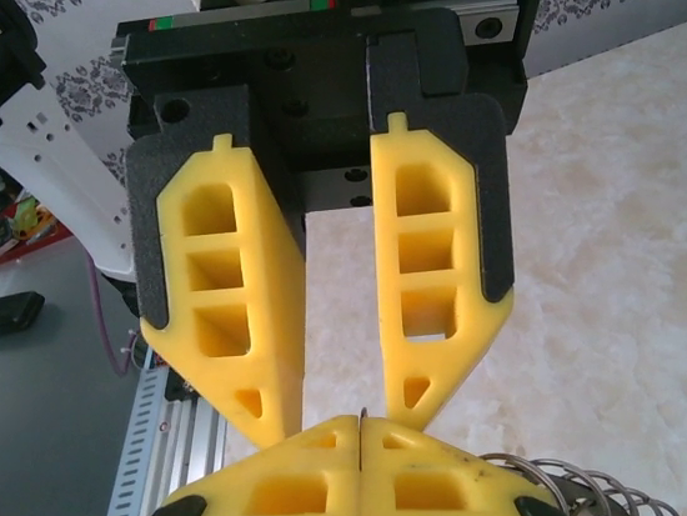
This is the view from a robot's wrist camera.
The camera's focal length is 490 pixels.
Give me the range from the camera to the spot at (345, 402). Use cm.
The distance between the lens and the spot at (345, 402) is 48 cm.

The spot at (319, 163) vs the spot at (422, 441), which is nearer the lens?
From the camera's viewpoint, the closer of the spot at (319, 163) and the spot at (422, 441) is the spot at (422, 441).

Which of the two, the spot at (681, 86) or the spot at (421, 88), is further from the camera?
Measured from the camera, the farther of the spot at (681, 86) and the spot at (421, 88) is the spot at (681, 86).

